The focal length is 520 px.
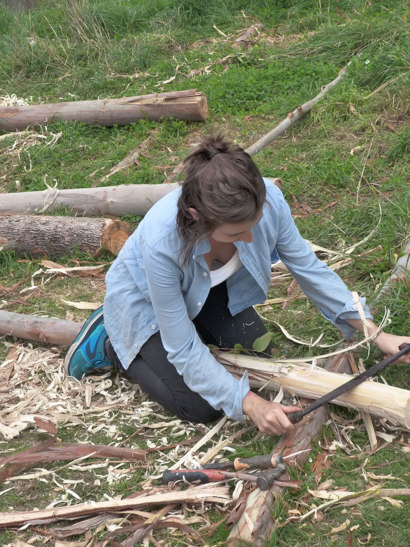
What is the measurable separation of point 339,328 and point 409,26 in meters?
4.51

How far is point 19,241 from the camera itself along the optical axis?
14.5 ft

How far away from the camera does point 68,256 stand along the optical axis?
14.5 ft

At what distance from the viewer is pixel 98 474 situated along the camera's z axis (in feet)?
8.37

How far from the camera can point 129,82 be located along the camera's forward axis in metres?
7.18

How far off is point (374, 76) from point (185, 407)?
14.2ft

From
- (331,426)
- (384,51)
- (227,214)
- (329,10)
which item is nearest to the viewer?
(227,214)

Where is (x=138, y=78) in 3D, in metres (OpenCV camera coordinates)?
(-0.93, -2.73, 7.23)

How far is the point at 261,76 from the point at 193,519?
540 cm

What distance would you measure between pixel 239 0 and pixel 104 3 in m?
2.20

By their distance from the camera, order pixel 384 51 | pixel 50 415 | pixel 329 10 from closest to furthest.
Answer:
pixel 50 415
pixel 384 51
pixel 329 10

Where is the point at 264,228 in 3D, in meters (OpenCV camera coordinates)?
(0.28, -0.21, 2.42)

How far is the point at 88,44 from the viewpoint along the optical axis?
7.77 m

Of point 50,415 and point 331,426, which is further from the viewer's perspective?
point 50,415

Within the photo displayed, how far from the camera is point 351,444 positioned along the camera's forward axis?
2387 millimetres

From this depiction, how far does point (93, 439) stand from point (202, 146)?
1671mm

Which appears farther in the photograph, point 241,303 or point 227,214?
point 241,303

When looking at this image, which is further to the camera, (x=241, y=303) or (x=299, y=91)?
(x=299, y=91)

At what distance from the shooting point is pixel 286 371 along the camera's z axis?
2.54 metres

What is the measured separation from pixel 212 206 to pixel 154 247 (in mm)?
437

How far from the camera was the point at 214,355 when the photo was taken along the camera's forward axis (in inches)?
109

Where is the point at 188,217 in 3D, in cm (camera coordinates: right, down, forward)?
(-7, -23, 209)

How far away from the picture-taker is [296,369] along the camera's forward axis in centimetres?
253
